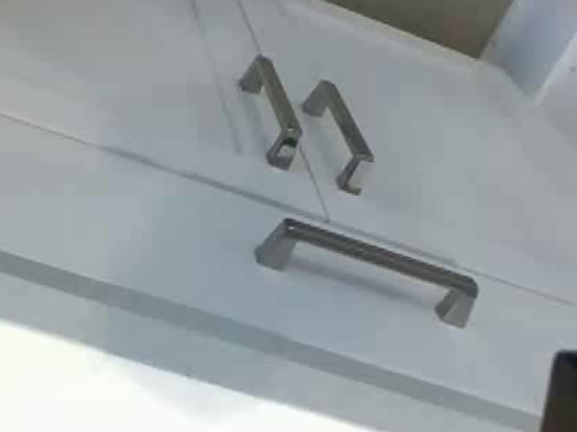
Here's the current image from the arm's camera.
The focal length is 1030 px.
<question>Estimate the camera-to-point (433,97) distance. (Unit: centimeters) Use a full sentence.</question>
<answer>The camera sees point (433,97) at a depth of 115.5 cm.</answer>
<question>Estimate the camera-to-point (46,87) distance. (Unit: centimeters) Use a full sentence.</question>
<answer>The camera sees point (46,87) at a depth of 73.0 cm.</answer>
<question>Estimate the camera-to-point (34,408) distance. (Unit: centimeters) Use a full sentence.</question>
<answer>The camera sees point (34,408) at a depth of 48.2 cm.</answer>
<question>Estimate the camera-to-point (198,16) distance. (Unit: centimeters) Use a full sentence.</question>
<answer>The camera sees point (198,16) at a depth of 103.9 cm.</answer>
